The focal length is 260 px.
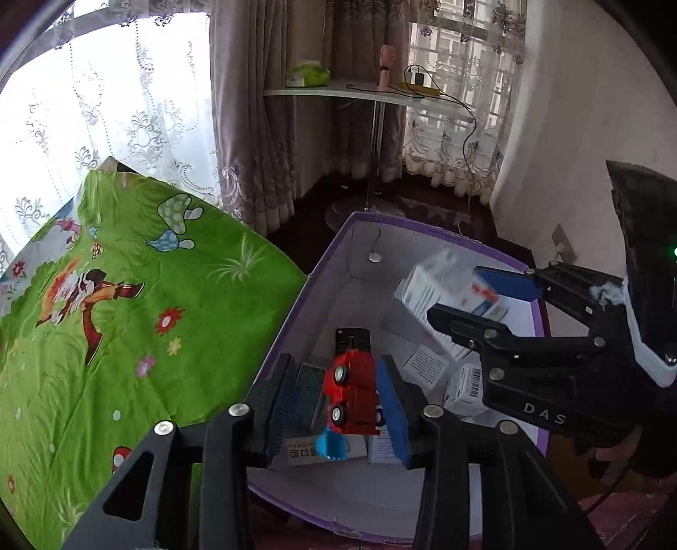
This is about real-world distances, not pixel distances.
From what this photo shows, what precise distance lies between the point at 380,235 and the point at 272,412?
28.7 centimetres

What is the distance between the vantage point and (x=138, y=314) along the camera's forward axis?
215mm

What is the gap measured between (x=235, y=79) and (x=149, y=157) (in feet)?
1.14

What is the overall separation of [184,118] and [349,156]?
0.99 meters

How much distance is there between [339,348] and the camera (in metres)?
0.28

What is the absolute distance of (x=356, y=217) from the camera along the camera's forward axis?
309mm

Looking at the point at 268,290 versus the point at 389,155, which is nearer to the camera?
the point at 268,290

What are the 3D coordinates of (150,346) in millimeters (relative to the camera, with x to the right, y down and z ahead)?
(-170, 50, 194)

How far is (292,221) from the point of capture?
127.2cm

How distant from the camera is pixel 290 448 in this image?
0.732 ft

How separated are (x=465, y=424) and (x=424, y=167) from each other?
162.1cm

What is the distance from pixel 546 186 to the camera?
2.826 ft

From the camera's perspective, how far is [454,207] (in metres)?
1.48

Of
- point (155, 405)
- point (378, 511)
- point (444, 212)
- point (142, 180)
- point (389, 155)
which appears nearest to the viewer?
point (155, 405)

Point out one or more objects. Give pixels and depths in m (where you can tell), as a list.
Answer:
- red toy truck (353, 396)
- black remote (353, 339): 0.286 m
- green cartoon cloth (106, 317)
- small round disc (373, 256): 0.359 m
- purple box (539, 321): 0.214 m

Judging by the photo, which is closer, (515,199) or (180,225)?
(180,225)

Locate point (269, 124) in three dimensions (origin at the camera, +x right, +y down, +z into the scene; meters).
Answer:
(-0.235, -0.613, 0.787)

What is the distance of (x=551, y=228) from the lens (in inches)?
38.00
